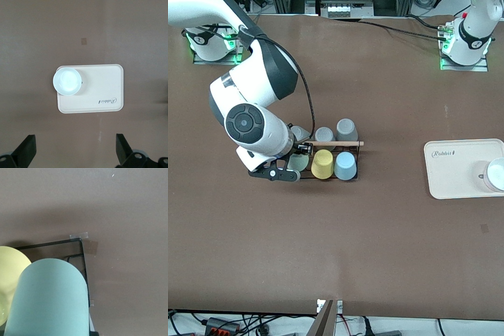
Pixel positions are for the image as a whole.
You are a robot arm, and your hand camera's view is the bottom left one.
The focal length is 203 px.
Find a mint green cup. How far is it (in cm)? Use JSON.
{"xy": [46, 323], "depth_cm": 12.2}
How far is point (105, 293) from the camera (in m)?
0.377
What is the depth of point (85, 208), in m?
0.321
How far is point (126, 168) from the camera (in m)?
0.296
